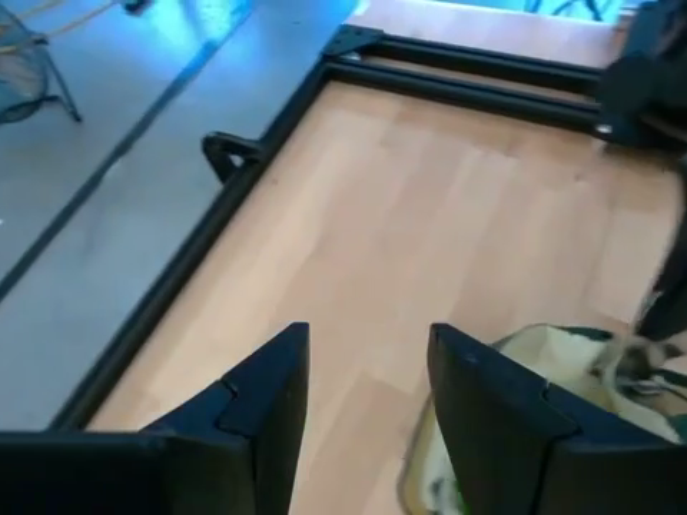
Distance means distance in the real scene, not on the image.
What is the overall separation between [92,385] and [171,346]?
0.072 metres

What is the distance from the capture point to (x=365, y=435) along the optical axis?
35.5 centimetres

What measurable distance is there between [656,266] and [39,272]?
1760 millimetres

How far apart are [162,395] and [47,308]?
4.465 ft

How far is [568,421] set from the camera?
0.208 ft

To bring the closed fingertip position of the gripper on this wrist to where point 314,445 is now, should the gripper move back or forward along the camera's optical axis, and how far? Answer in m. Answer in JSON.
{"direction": "forward", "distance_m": 0.247}

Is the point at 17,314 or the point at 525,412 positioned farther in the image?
the point at 17,314

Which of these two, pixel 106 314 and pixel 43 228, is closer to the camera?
pixel 106 314

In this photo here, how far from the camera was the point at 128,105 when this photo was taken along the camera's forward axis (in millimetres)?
1965

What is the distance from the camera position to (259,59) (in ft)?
6.546

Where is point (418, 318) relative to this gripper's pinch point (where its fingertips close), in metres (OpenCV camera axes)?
(0.058, 0.032, 0.289)

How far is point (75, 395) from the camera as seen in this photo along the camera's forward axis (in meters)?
0.391

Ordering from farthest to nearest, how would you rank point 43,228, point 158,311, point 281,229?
point 43,228, point 281,229, point 158,311

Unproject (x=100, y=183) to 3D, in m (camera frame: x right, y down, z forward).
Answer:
(-0.935, -0.283, 1.741)

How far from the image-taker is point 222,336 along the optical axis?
1.361 feet

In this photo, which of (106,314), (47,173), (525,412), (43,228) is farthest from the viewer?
(47,173)

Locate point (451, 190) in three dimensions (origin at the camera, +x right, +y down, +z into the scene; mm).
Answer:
(105, -65, 461)

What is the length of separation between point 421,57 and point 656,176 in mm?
278

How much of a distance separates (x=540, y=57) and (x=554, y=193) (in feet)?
0.573

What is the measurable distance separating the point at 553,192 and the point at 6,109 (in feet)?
7.467

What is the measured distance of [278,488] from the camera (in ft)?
0.238

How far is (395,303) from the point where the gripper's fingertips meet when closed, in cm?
30.2

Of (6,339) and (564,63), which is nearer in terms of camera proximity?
(564,63)

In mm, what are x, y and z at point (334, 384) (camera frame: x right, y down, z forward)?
(-8, 104, 379)

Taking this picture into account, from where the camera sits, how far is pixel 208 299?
436mm

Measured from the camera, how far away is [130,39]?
2.226 m

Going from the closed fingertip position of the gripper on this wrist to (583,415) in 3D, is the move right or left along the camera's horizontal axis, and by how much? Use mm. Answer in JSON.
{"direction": "right", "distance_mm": 28}
